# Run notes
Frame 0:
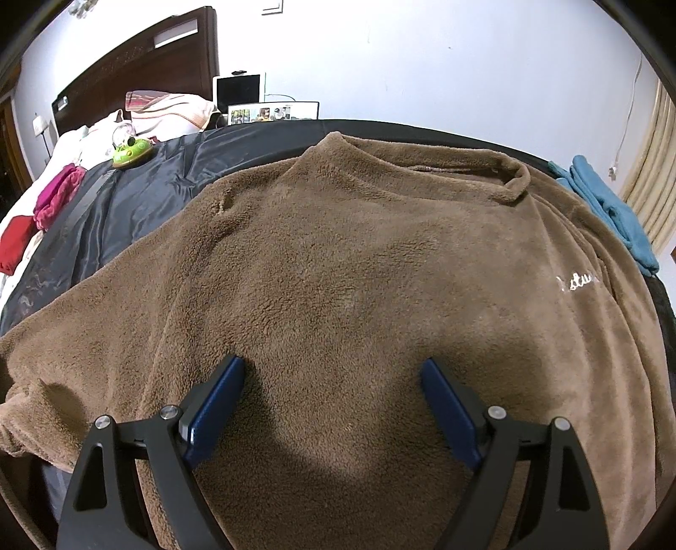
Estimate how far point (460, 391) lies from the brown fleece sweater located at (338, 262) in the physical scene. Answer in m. 0.09
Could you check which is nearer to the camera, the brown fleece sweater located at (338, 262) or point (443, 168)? brown fleece sweater located at (338, 262)
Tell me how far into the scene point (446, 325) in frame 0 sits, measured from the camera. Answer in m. 0.13
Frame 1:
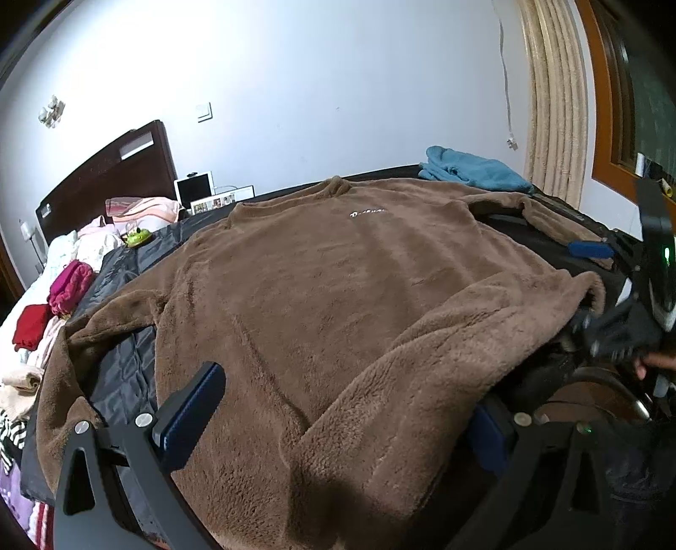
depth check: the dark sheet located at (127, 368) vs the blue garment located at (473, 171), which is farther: blue garment
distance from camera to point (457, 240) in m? 0.31
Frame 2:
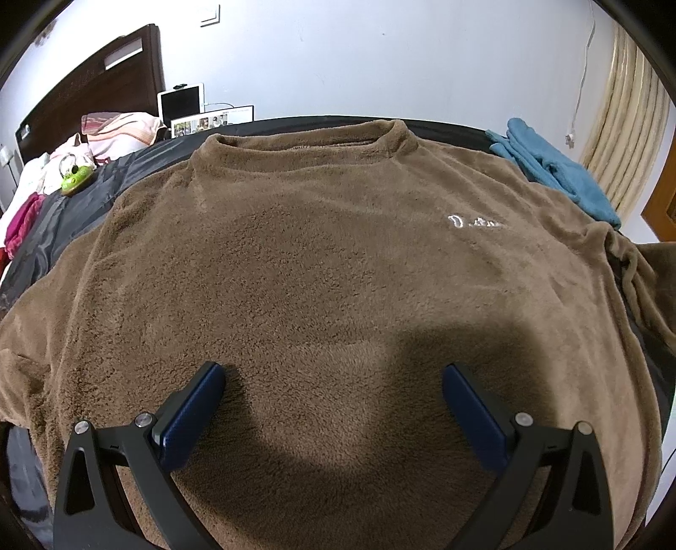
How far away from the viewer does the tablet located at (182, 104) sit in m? 0.62
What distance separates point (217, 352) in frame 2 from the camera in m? 0.12
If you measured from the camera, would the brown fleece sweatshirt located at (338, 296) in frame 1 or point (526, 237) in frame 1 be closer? brown fleece sweatshirt located at (338, 296) in frame 1
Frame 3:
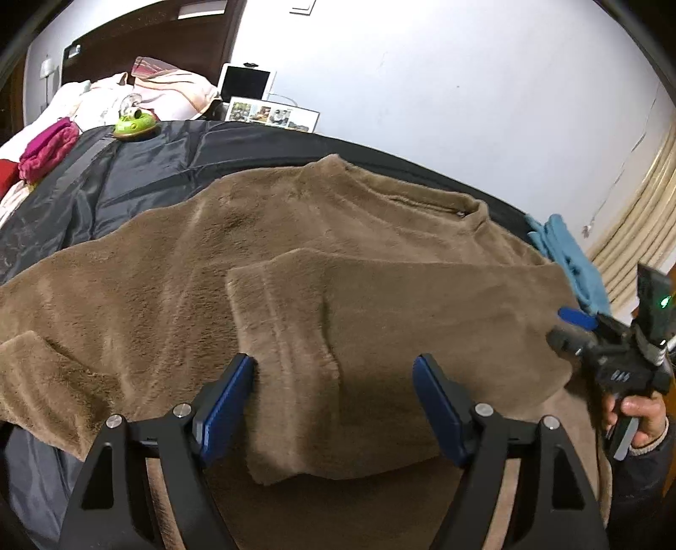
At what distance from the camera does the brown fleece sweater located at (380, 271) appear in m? 0.19
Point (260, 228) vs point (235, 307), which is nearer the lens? point (235, 307)
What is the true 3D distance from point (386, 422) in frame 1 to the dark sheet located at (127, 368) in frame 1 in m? 0.27
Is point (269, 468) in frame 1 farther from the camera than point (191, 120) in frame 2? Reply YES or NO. NO
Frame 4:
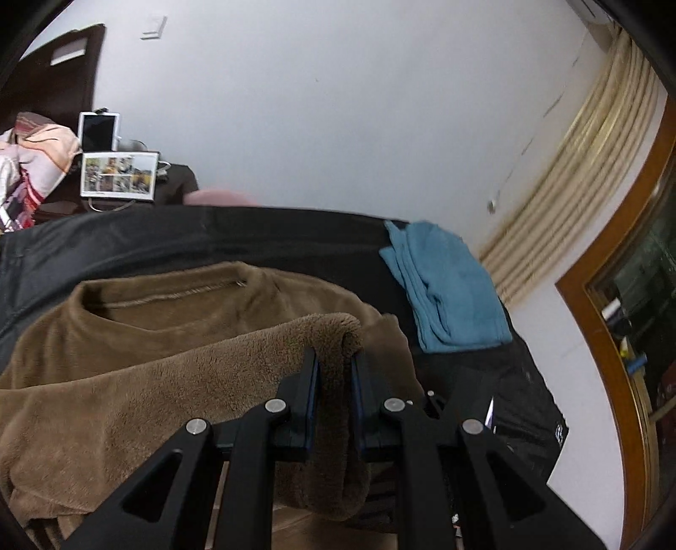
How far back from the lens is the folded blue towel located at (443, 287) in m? 0.40
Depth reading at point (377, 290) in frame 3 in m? 0.17
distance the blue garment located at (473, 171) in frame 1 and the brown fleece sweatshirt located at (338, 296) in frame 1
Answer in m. 0.49
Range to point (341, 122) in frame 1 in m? 1.01
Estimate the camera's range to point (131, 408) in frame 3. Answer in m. 0.08
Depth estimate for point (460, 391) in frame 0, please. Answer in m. 0.08
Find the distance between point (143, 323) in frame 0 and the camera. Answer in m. 0.11
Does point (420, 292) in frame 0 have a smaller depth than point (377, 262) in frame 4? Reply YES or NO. YES
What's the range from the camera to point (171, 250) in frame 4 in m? 0.30
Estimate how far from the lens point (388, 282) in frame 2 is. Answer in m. 0.15
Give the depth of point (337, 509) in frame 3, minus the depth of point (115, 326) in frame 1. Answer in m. -0.15
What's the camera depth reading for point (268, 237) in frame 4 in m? 0.39
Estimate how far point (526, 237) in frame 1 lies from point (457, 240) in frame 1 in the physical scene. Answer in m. 0.15
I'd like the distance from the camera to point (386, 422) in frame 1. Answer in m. 0.10
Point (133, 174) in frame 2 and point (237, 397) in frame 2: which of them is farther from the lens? point (133, 174) in frame 2
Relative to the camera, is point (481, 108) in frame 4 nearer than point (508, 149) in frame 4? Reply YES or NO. YES
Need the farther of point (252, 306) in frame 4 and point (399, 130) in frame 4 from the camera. point (399, 130) in frame 4
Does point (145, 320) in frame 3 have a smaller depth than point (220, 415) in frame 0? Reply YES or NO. NO
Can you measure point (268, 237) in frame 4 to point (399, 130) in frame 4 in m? 0.72
